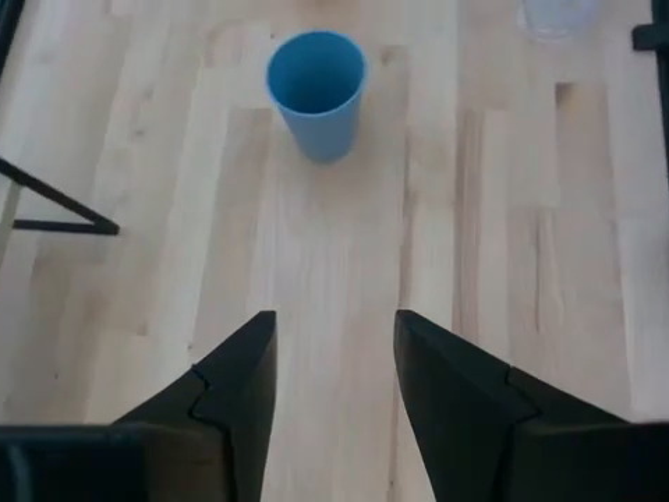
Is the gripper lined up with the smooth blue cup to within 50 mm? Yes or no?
no
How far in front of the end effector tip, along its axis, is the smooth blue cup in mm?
~334 mm
